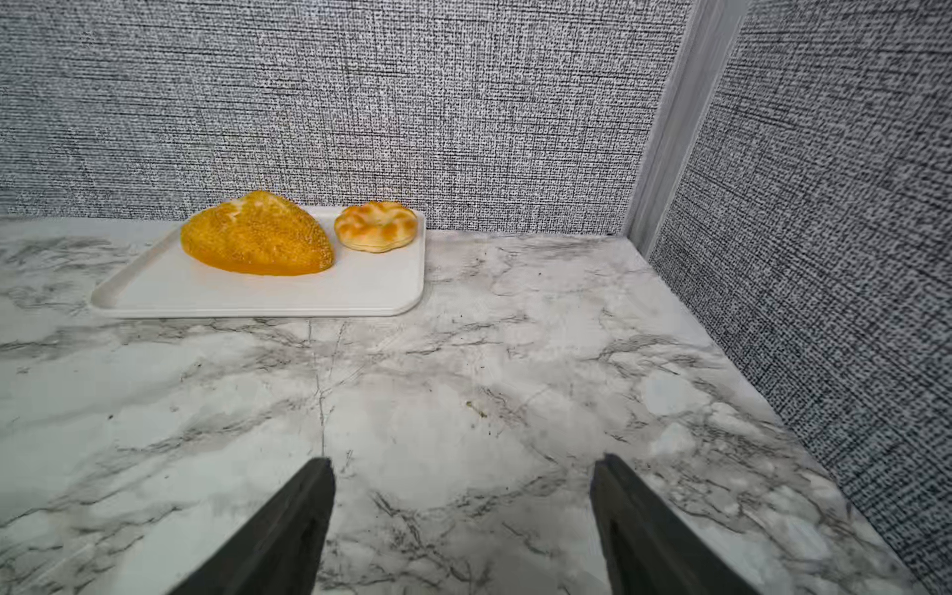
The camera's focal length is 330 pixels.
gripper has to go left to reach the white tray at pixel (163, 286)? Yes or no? Yes.
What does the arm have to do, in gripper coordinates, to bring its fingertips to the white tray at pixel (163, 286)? 0.310 m to the left / 0.062 m down / 0.241 m forward.
